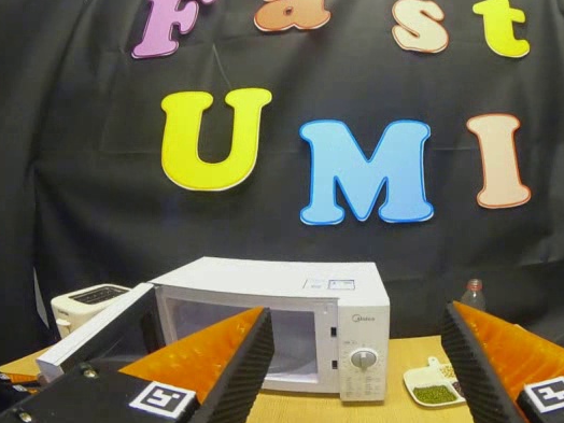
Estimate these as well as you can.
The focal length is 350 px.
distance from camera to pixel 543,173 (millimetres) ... 773
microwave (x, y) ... 319,298
